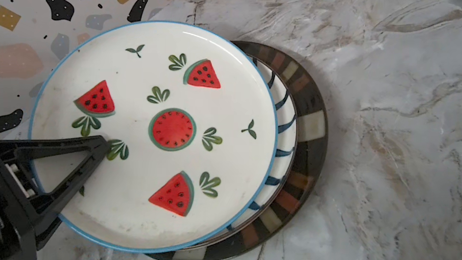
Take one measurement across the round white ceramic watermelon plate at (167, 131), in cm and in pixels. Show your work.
Real size ≈ 20.2 cm
Edge pixels: (115, 29), (201, 240)
Size in the image = √((201 − 115)² + (240 − 29)²) = 228 px
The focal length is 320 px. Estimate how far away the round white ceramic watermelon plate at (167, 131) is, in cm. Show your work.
Distance = focal length × real size / size in the image = 320 × 20.2 / 228 = 28.4 cm
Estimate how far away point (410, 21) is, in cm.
35.8
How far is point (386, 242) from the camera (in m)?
0.246
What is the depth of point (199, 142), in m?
0.292
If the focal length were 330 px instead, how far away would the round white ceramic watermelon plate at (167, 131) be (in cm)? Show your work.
Distance = focal length × real size / size in the image = 330 × 20.2 / 228 = 29.2 cm
